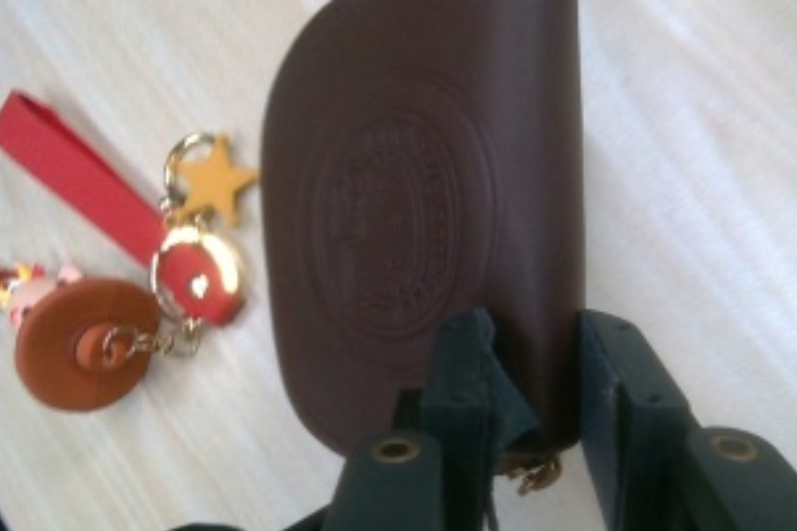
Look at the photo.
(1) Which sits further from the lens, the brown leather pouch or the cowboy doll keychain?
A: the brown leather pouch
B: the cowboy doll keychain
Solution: B: the cowboy doll keychain
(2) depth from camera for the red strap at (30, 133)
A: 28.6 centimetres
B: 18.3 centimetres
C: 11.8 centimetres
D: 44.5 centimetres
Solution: B: 18.3 centimetres
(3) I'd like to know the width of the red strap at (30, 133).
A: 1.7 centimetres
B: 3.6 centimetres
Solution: A: 1.7 centimetres
